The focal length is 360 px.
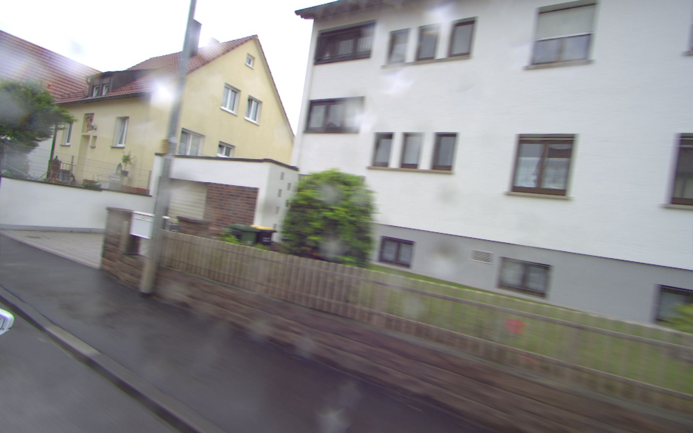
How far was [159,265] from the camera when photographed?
17.6 feet

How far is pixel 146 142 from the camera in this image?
1474cm

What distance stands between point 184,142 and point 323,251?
1675cm

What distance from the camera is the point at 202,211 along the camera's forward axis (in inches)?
480

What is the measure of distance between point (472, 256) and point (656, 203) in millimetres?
3354

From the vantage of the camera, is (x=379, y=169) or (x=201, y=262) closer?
(x=201, y=262)

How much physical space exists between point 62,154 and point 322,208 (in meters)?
21.6

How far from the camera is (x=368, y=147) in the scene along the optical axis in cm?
972

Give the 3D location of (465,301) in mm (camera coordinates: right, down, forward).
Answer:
(1691, 1045, 5124)

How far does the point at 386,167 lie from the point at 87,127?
17.0 m

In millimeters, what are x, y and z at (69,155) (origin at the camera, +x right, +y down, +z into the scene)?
(-14601, -3566, 18656)

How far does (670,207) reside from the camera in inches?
248

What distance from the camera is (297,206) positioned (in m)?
4.18

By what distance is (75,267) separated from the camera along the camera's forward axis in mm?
6499

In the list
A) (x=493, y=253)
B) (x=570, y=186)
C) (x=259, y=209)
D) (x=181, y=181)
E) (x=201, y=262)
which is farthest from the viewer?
(x=181, y=181)

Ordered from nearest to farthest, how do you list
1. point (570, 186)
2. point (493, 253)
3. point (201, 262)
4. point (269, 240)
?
point (201, 262) < point (570, 186) < point (493, 253) < point (269, 240)

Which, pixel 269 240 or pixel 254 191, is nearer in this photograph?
pixel 269 240

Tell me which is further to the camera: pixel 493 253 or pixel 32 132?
pixel 32 132

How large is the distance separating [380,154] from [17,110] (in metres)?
10.5

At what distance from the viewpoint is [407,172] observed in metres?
9.05

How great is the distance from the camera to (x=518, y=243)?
298 inches

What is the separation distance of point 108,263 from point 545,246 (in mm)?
8376

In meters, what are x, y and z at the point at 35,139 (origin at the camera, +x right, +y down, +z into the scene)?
(-9.57, -2.56, 10.90)
